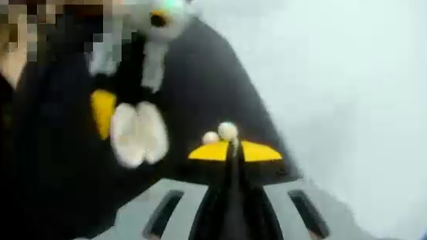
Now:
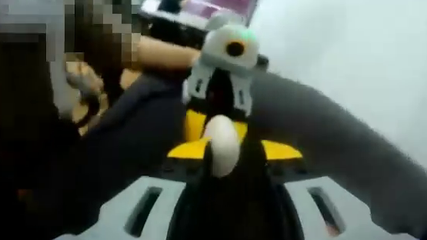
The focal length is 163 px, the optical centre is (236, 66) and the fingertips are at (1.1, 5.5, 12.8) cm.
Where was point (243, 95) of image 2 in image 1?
[155, 67]
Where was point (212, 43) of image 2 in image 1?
[139, 8]
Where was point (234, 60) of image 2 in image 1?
[159, 30]
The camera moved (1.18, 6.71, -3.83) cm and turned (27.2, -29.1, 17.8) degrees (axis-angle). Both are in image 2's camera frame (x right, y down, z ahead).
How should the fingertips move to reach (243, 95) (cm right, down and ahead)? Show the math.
Same point in image 1: (155, 67)
Lens distortion: small
Without the rotation = (155, 67) rotated by (-27.2, 29.1, -17.8) degrees = (256, 161)
Disparity in y = 161 - 95 = 66 px
Pixels from centre = 161 - 66 = 95 px
Depth = (focal length × move down - pixels from centre × move ahead) / disparity = (163 × 6.71 - 95 × (-3.83)) / 66 = (1093.73 - (-363.85)) / 66 = 1457.58 / 66 = 22.1 cm
Right of the camera = (x - centre x) × depth / focal length = (243 - 236) × 22.1 / 163 = 0.9 cm
Down from the camera = (y - centre y) × depth / focal length = (95 - 66) × 22.1 / 163 = 3.9 cm
Offset = (right, down, depth) - fingertips = (0.9, 3.9, 22.1) - (1.1, 5.5, 12.8) = (-0.2, -1.6, 9.3) cm
Between the fingers? no
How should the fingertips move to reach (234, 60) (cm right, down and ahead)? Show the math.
Same point in image 1: (159, 30)
Lens distortion: large, but it mostly cancels out here
Without the rotation = (159, 30) rotated by (-27.2, 29.1, -17.8) degrees = (251, 120)
Disparity in y = 120 - 60 = 60 px
Pixels from centre = 120 - 66 = 54 px
Depth = (focal length × move down - pixels from centre × move ahead) / disparity = (163 × 6.71 - 54 × (-3.83)) / 60 = (1093.73 - (-206.82)) / 60 = 1300.55 / 60 = 21.7 cm
Right of the camera = (x - centre x) × depth / focal length = (234 - 236) × 21.7 / 163 = -0.3 cm
Down from the camera = (y - centre y) × depth / focal length = (60 - 66) × 21.7 / 163 = -0.8 cm
Offset = (right, down, depth) - fingertips = (-0.3, -0.8, 21.7) - (1.1, 5.5, 12.8) = (-1.4, -6.3, 8.9) cm
Between the fingers? no
